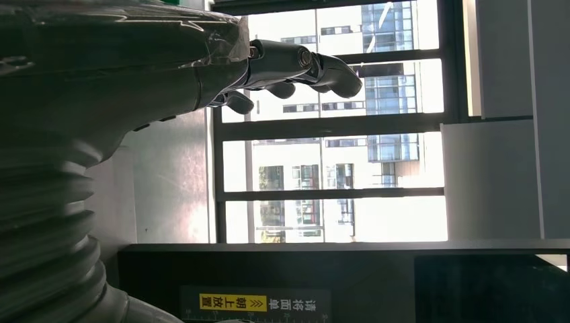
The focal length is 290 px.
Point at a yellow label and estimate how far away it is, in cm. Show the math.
Pixel: (255, 304)
Edges: (199, 301), (266, 303)
Span in the image = sqrt((266 - 199)^2 + (303 - 301)^2) = 67 px
True span: about 8.6 cm
Distance = focal length * true span / span in the image = 290 * 8.6 / 67 = 37.2 cm
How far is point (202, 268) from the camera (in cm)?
36.3
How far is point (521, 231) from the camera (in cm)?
155.6
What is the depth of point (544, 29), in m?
1.445
